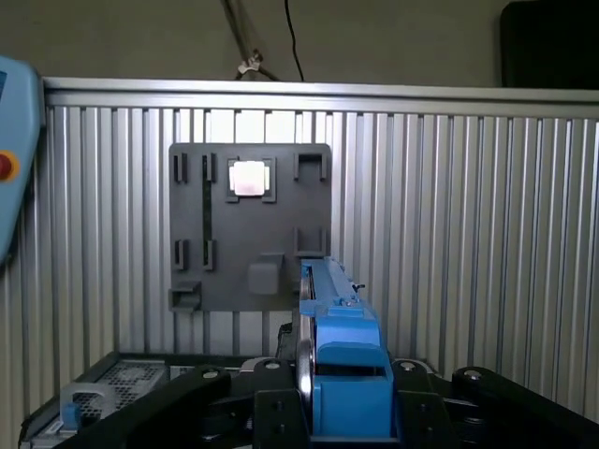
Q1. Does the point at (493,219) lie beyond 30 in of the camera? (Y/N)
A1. N

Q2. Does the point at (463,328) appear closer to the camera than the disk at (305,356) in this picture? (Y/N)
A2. N

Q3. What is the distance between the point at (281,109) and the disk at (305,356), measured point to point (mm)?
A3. approx 412 mm

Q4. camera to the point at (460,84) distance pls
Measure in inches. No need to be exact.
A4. It's 51 in away.

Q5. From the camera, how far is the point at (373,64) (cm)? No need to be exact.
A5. It's roughly 128 cm from the lens.

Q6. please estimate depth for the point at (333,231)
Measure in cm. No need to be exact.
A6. 48 cm.

